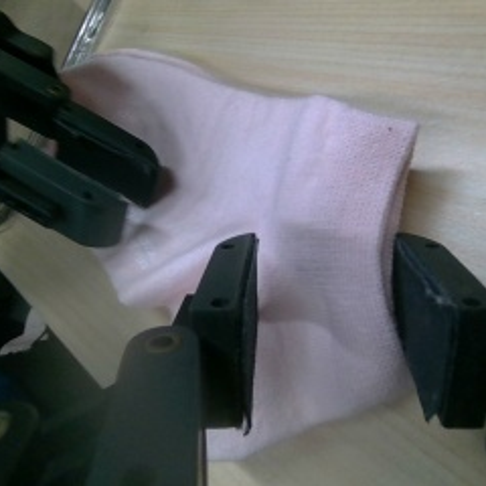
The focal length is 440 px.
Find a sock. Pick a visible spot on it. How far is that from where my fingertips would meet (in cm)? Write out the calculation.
Where the fingertips would meet: at (321, 267), depth ≈ 11.2 cm
Sock: at (304, 203), depth ≈ 9.6 cm
Ahead = object depth − fingertip depth = 9.6 − 11.2 = -1.6 cm
Right of the fingertips ≈ -0.5 cm
Down from the fingertips ≈ -1.5 cm
Total distance = √(ahead² + right² + down²) = √((-1.6)² + (-0.5)² + (-1.5)²) = 2.2 cm
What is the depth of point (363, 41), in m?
0.138
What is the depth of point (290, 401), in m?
0.110
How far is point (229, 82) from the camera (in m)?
0.171
